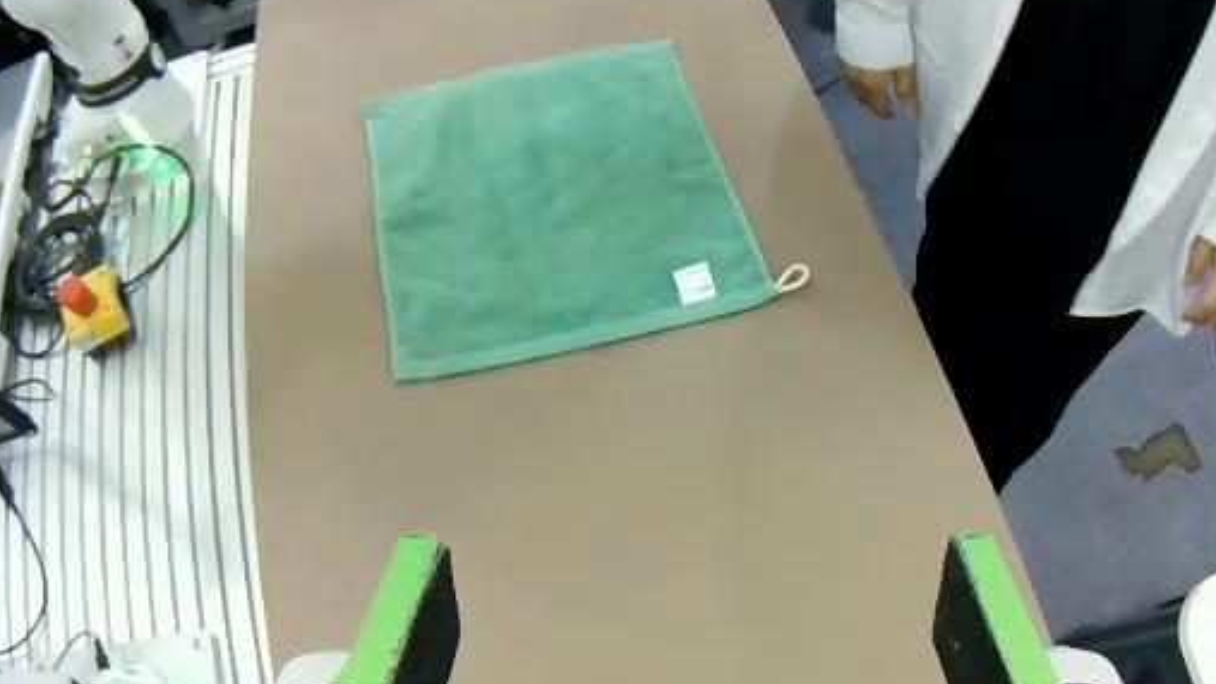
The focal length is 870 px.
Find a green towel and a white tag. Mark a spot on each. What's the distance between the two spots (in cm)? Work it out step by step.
Green towel: pixel (557, 210), depth ≈ 80.5 cm
White tag: pixel (696, 286), depth ≈ 76.6 cm
Difference in the image plane ≈ 14.9 cm
Depth difference = 80.5 - 76.6 = 3.9 cm
Total distance = sqrt(difference in the image plane^2 + depth difference^2) = sqrt(14.9^2 + 3.9^2) = 15.4 cm
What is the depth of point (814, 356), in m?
0.738
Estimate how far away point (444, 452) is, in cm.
69.3
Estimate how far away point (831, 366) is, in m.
0.735
